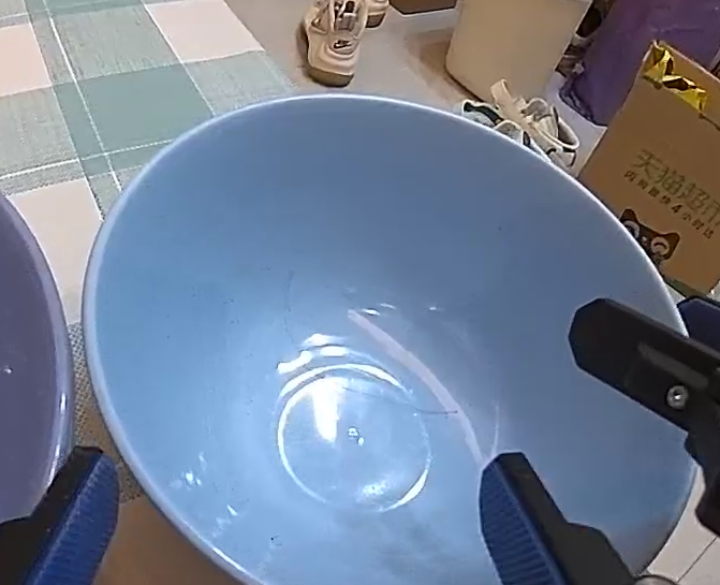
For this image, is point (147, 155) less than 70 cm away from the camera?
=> Yep
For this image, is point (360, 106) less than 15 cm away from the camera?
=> Nope
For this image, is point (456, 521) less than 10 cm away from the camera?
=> Nope
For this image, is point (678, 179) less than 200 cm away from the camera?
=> Yep
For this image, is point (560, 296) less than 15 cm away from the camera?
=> Nope
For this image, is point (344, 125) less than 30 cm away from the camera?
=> Yep
